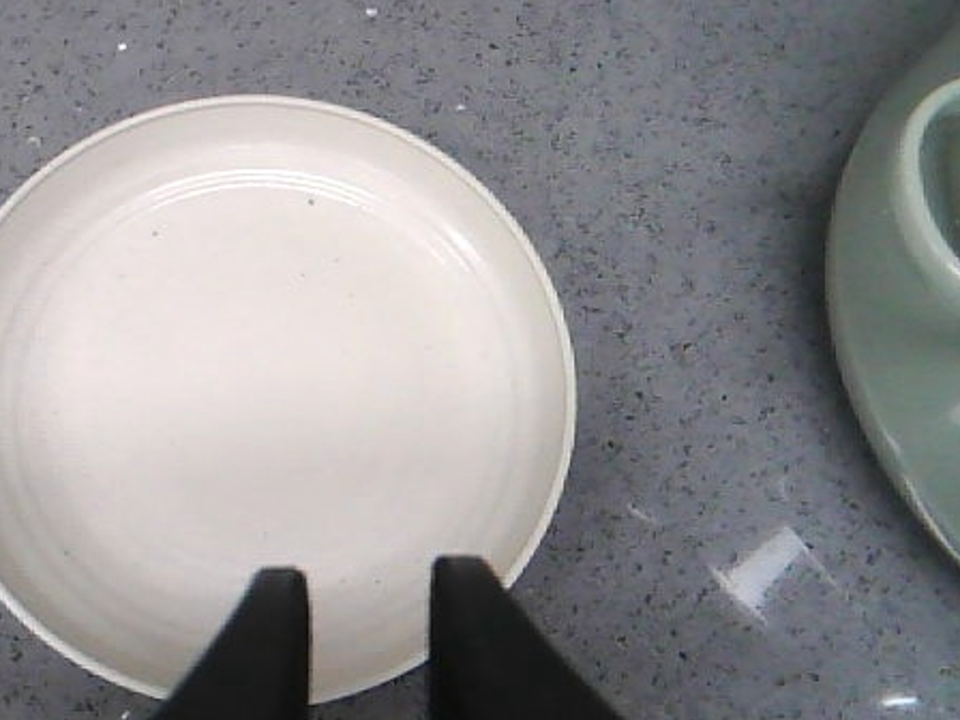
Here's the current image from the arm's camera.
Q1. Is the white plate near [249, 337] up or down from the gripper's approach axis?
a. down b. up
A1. a.

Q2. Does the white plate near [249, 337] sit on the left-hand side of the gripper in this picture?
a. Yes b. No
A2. a.

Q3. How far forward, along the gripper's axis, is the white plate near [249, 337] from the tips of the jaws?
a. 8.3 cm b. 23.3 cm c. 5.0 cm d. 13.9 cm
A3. b.

